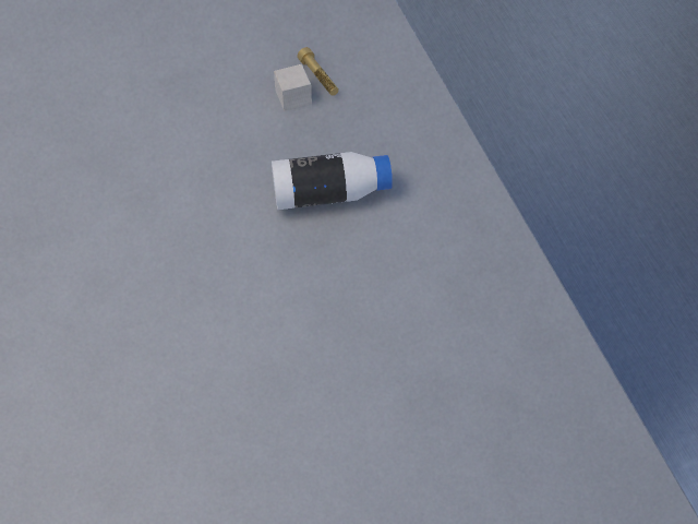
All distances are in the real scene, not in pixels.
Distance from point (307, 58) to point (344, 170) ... 0.172 metres
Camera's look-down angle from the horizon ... 56°
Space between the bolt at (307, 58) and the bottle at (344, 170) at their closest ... 0.093 metres
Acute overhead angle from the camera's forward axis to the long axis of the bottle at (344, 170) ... 81°
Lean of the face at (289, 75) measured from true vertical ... 90°
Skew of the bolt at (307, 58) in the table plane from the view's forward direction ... 31°
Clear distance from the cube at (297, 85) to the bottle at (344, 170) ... 0.084 metres
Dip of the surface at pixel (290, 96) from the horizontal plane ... 90°
